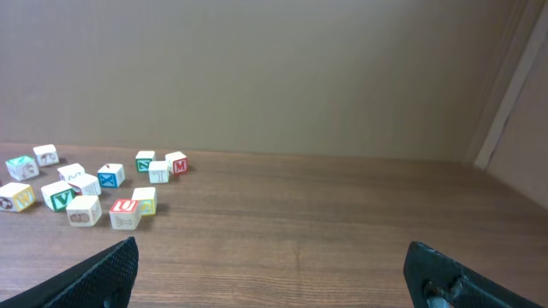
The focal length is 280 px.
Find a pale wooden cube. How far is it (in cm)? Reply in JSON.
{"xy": [84, 212], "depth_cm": 36.9}
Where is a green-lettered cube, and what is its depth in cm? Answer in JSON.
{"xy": [57, 192], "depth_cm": 39.6}
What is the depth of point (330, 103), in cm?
61.0
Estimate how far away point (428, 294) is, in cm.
8.2
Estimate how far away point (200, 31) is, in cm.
53.7
